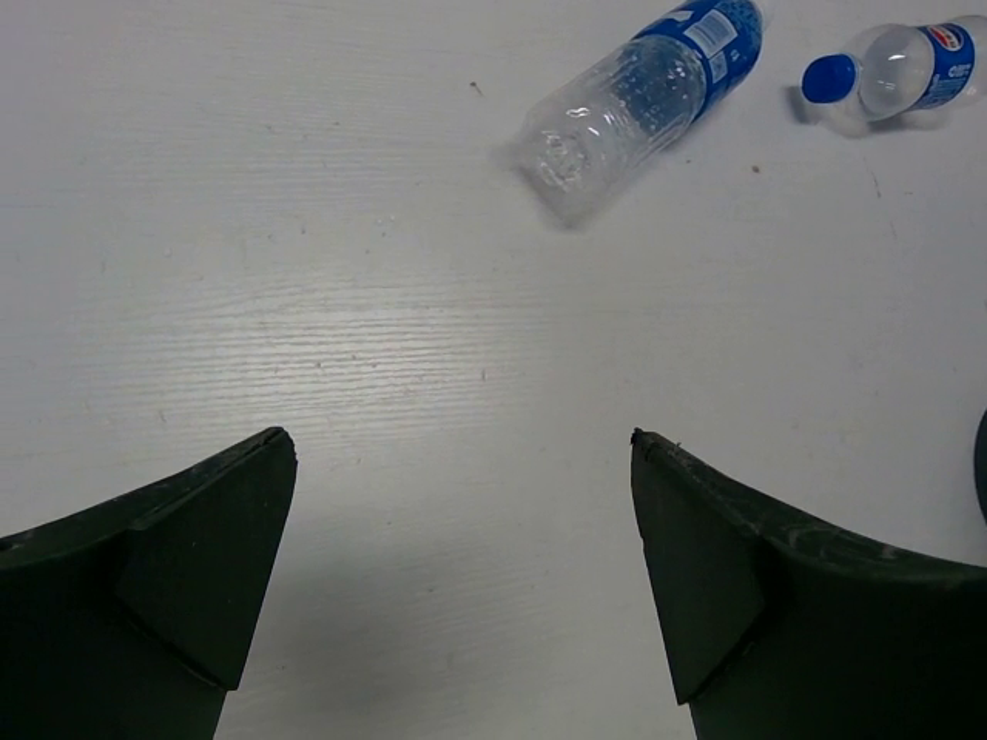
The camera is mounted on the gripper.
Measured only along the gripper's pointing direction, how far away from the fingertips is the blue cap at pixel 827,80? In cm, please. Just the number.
33.6

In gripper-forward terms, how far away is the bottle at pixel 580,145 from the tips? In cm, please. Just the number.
27.2

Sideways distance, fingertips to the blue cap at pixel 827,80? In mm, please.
right 239

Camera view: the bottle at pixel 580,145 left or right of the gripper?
right

